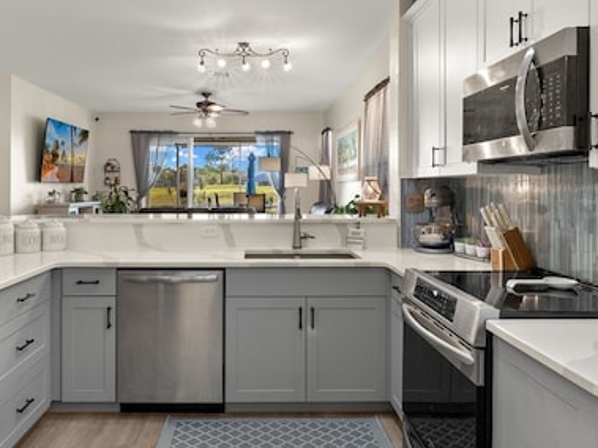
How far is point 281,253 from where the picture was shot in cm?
341

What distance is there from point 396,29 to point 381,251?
1.41 meters

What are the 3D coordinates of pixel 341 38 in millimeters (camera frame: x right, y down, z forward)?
(378, -1677, 4763)

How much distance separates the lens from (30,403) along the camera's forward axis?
262 cm

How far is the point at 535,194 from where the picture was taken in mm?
2562

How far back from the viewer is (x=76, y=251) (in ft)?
10.9

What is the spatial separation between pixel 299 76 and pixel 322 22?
2.13m

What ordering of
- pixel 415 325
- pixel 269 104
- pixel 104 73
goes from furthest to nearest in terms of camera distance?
1. pixel 269 104
2. pixel 104 73
3. pixel 415 325

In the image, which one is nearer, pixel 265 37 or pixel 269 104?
pixel 265 37

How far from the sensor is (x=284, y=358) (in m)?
3.00

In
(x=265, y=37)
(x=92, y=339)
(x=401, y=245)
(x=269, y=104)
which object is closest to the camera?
(x=92, y=339)

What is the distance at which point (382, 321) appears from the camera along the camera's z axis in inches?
119

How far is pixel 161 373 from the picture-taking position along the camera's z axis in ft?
9.74

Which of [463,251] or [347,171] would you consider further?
[347,171]

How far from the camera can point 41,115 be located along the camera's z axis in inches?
272

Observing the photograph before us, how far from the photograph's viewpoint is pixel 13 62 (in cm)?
537

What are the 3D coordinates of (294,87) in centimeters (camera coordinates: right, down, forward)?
(-7, -185, 712)

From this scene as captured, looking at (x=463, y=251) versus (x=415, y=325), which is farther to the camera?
(x=463, y=251)

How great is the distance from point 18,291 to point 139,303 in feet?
2.17

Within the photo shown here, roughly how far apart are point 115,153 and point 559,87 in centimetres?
906

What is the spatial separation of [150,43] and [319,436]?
3721mm

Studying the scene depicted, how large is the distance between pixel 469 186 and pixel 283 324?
1408 millimetres

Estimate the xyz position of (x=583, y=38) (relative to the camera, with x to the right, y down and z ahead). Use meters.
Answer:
(0.85, -0.56, 1.64)
